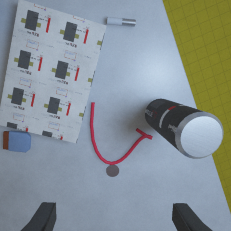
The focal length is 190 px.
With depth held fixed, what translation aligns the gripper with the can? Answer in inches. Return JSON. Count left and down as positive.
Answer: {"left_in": -3.1, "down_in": -1.7}
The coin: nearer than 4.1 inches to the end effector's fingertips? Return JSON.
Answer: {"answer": false}
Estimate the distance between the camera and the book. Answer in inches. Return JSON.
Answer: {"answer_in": 11.2}
